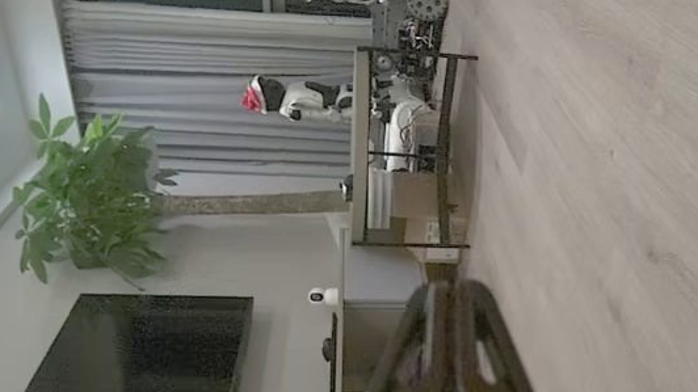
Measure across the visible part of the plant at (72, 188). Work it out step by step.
Physical size ≈ 73.9 cm
Edge pixels: (15, 188), (150, 188)
Size in the image = 150 - 15 = 135 px
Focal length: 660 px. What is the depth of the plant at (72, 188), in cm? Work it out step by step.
Distance = focal length * physical size / size in the image = 660 * 73.9 / 135 = 361.3 cm
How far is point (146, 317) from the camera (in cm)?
306.0
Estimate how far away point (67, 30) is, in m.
3.824
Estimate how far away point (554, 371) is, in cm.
155.7
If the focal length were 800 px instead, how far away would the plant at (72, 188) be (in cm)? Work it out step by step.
Distance = focal length * physical size / size in the image = 800 * 73.9 / 135 = 437.9 cm
